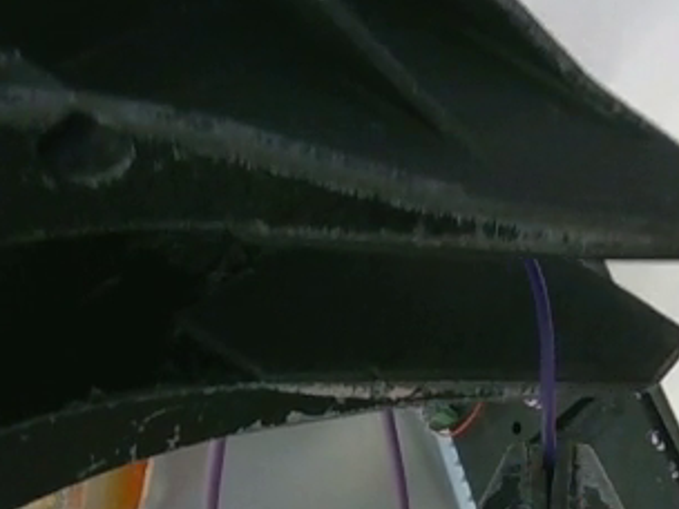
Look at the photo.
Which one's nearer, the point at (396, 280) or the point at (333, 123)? point at (333, 123)
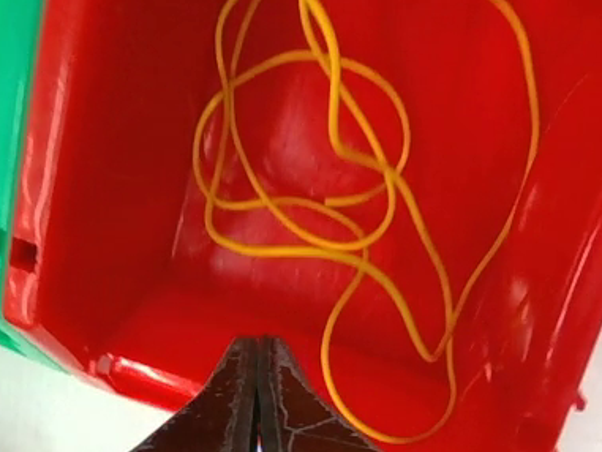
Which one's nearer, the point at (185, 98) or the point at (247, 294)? point at (185, 98)
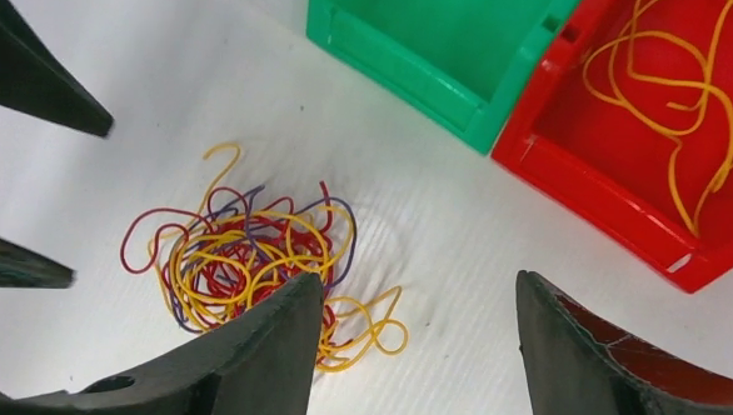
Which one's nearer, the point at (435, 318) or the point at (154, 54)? point at (435, 318)
